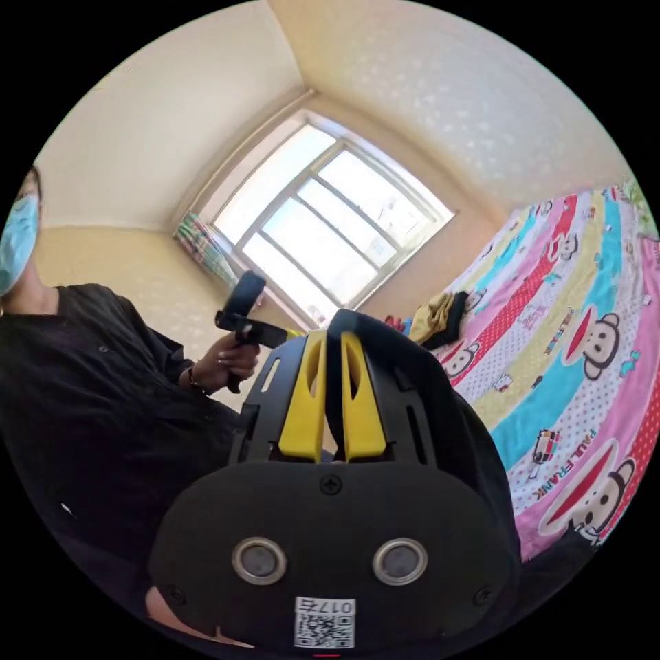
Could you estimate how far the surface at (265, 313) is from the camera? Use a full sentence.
The camera sees the surface at (265, 313) at a depth of 1.74 m.
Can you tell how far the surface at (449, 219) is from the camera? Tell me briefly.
The surface at (449, 219) is at a depth of 1.25 m.
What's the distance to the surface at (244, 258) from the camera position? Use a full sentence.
From the viewpoint of this photo, the surface at (244, 258) is 1.81 m away.
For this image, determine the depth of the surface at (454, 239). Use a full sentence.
The range from the camera to the surface at (454, 239) is 1.28 m.
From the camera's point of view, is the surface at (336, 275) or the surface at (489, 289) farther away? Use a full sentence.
From the camera's viewpoint, the farther of the surface at (489, 289) and the surface at (336, 275) is the surface at (336, 275).
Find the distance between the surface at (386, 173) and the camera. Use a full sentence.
As far as I can tell, the surface at (386, 173) is 1.39 m from the camera.
